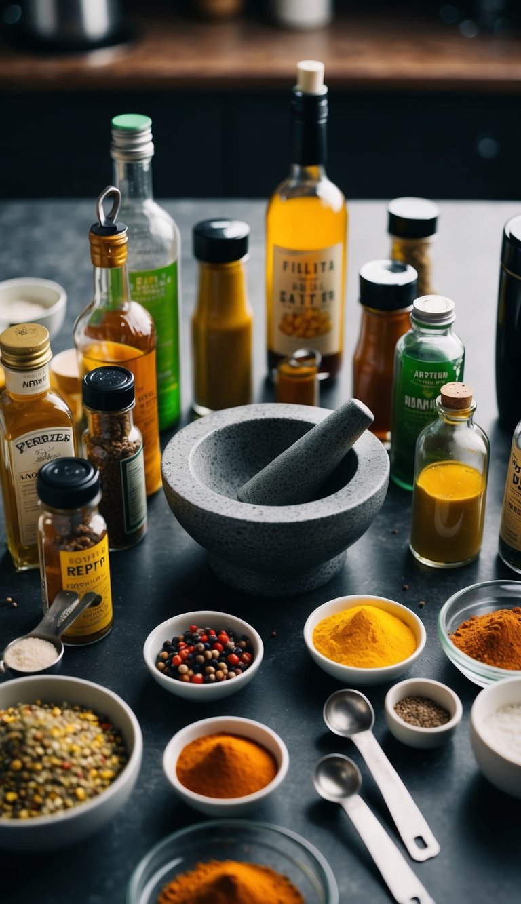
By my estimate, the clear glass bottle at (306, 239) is 1.30 m from the camera.
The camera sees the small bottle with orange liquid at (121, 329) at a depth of 1.17 m.
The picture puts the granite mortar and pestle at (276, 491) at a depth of 1.12 m.
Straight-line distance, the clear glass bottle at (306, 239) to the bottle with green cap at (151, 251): 0.14 m.
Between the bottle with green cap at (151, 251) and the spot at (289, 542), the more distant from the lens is the bottle with green cap at (151, 251).
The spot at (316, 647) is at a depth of 1.06 m.
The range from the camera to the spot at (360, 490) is 1.08 m.
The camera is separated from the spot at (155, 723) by 1.02 m.
